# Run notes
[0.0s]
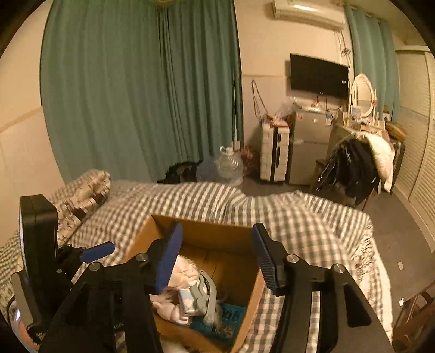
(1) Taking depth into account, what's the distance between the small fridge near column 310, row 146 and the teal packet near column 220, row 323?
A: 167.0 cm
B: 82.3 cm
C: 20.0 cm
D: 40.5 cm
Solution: A
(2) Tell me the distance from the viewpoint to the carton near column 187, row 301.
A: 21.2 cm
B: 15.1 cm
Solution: A
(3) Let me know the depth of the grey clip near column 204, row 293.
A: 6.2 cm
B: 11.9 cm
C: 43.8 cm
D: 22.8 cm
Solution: D
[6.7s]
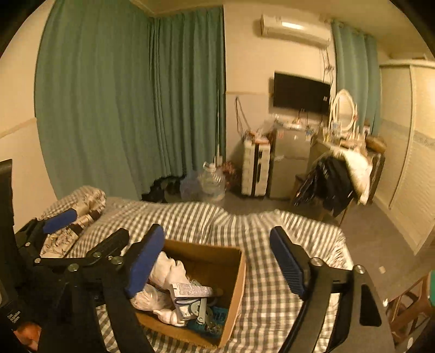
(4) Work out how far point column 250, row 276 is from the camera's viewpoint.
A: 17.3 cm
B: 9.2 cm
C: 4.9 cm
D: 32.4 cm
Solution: D
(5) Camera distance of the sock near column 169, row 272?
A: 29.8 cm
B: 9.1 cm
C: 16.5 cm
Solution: A
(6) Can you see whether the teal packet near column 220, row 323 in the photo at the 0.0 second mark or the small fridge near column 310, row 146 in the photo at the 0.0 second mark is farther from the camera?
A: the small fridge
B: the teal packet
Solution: A
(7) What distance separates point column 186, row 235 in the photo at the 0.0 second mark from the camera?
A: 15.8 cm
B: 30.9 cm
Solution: B
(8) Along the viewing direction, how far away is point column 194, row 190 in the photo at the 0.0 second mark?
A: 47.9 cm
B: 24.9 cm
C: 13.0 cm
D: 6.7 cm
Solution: A
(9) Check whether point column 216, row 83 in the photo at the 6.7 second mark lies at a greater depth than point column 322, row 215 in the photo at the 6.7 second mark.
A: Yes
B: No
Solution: A
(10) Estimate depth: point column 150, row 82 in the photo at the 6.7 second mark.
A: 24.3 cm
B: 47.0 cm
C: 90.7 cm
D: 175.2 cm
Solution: D
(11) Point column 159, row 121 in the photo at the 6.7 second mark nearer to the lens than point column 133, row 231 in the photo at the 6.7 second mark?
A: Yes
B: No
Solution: B
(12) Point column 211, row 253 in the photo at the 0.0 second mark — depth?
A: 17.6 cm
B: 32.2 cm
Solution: B
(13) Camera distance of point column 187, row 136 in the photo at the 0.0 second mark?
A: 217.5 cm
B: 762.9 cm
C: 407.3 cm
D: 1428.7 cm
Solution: A
